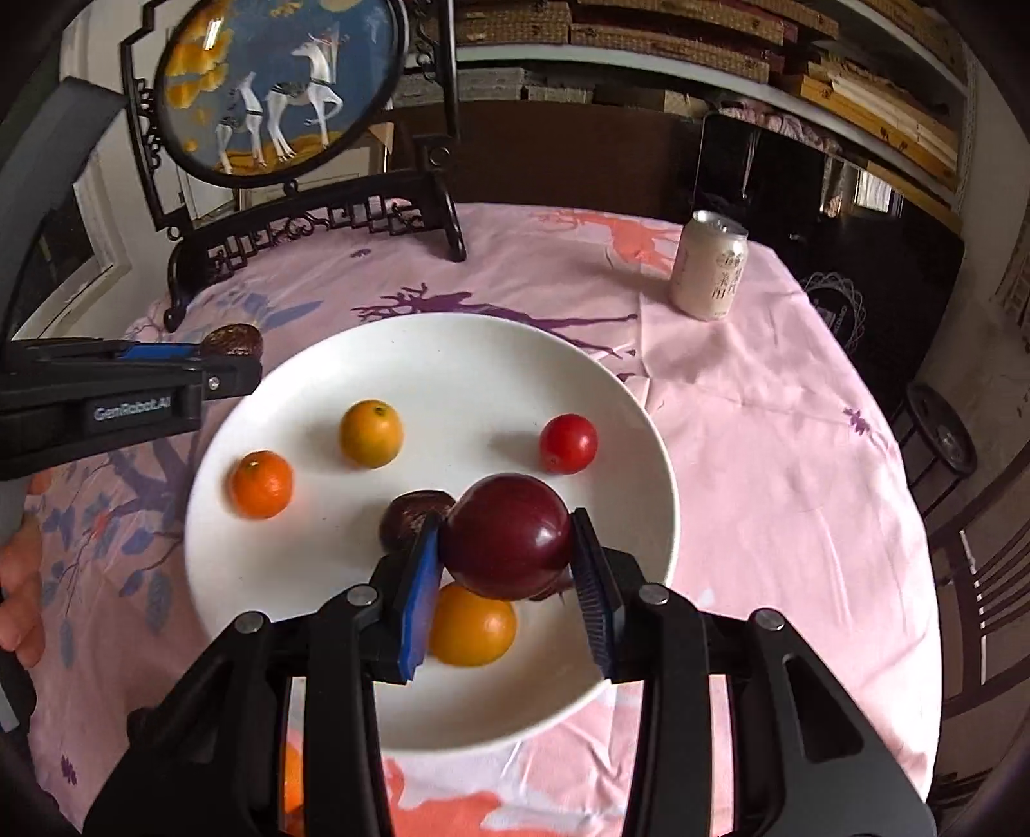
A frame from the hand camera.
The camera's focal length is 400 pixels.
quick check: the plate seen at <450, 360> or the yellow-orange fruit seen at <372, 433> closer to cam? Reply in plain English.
Between the plate seen at <450, 360> and the yellow-orange fruit seen at <372, 433>, the lens is nearest to the yellow-orange fruit.

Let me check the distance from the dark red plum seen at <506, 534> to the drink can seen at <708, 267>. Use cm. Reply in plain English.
The 3D distance between the dark red plum seen at <506, 534> and the drink can seen at <708, 267> comes to 29.9 cm.

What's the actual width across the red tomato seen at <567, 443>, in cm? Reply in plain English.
The red tomato seen at <567, 443> has a width of 3.0 cm.

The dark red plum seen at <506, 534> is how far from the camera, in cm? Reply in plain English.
The dark red plum seen at <506, 534> is at a depth of 10.4 cm.

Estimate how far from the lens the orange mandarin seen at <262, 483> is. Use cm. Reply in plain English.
The camera is separated from the orange mandarin seen at <262, 483> by 17.3 cm.

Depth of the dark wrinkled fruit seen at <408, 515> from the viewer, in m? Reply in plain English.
The dark wrinkled fruit seen at <408, 515> has a depth from the camera of 0.172 m.

